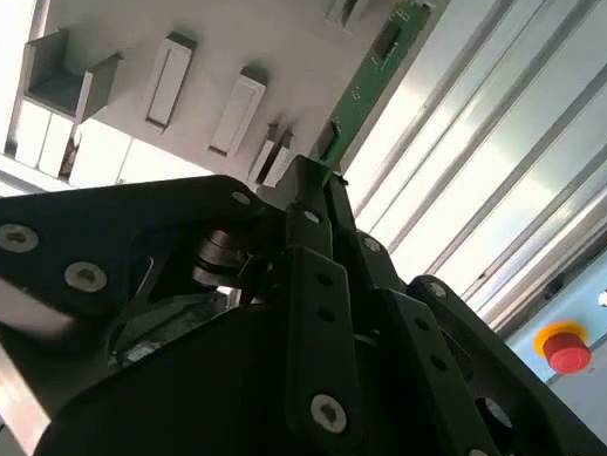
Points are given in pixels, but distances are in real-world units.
* **Euclidean distance point (89, 142) to point (297, 42):** 15.8 cm
* **far object point (89, 142) vs point (297, 42):** point (89, 142)
* **distance camera to point (488, 68):** 27.8 cm
